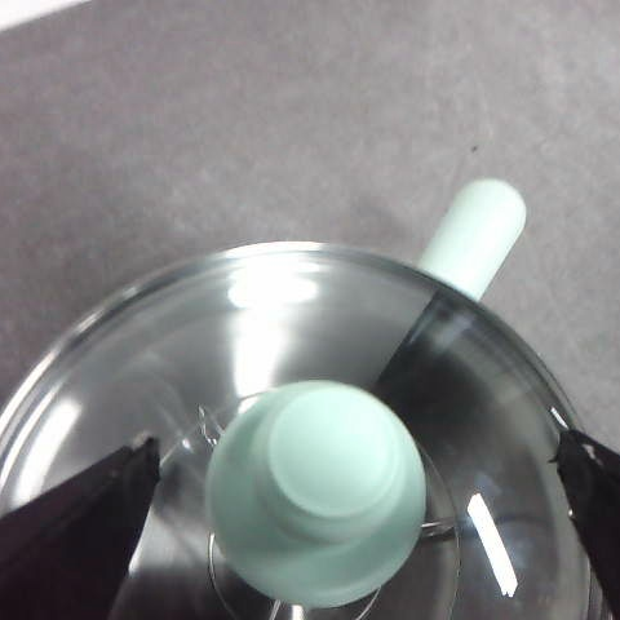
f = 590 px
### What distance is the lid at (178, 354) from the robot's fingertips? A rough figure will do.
It's 8 centimetres.

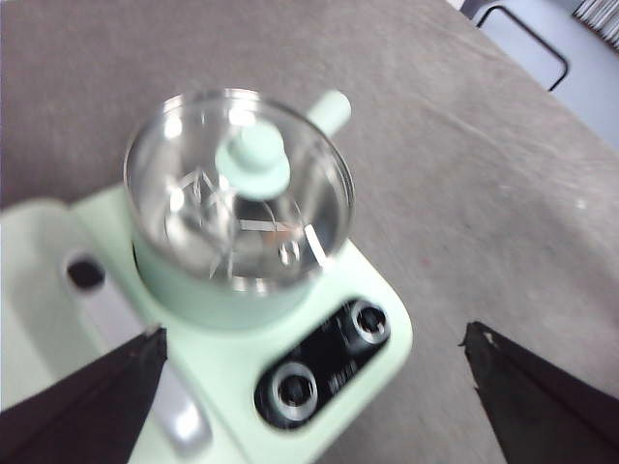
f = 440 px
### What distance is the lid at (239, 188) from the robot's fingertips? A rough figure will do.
It's 17 centimetres.

